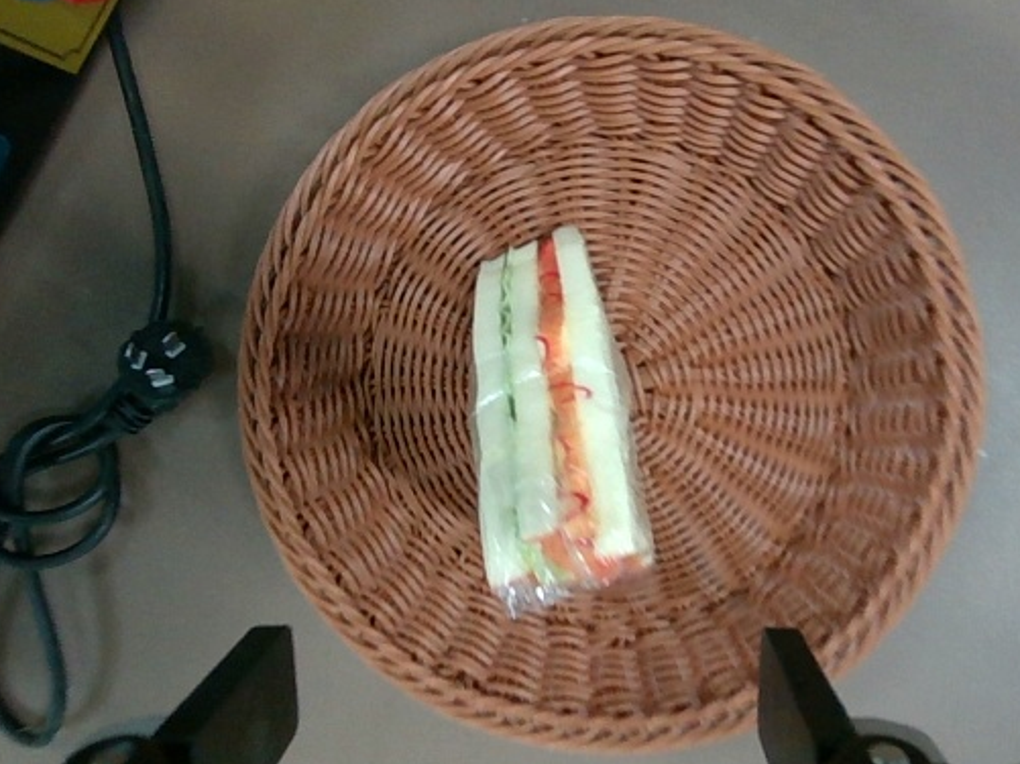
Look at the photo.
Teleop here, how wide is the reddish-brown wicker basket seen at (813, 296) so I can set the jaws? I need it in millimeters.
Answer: Around 292 millimeters across.
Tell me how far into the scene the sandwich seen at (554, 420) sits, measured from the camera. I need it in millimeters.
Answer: About 269 millimeters from the camera.
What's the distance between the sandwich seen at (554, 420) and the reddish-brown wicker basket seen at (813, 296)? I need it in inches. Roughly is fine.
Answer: 6 inches
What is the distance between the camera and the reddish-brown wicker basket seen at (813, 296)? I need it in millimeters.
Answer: 342 millimeters.
